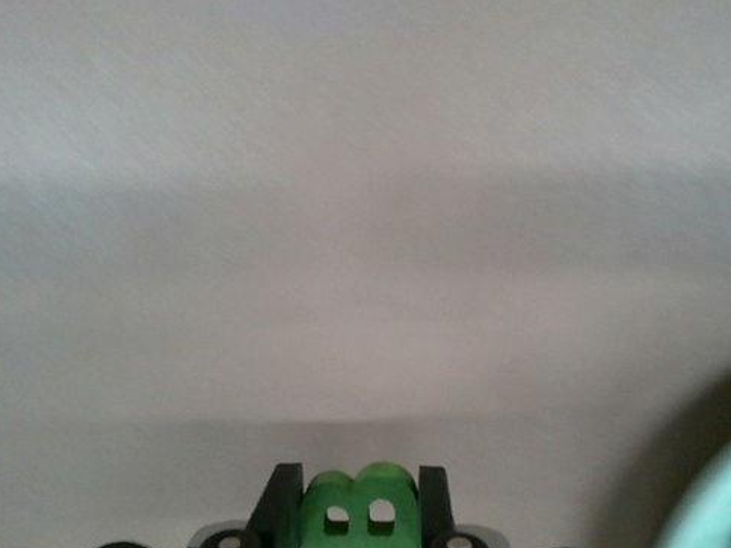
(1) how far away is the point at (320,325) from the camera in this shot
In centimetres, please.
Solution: 18.7 cm.
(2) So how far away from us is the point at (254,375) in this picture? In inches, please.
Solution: 7.5 in.
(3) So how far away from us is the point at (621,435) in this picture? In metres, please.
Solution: 0.189 m.
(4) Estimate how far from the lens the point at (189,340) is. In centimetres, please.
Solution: 19.0 cm.
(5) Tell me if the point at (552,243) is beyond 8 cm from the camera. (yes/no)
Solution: Yes.
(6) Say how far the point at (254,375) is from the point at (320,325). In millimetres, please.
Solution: 27 mm.
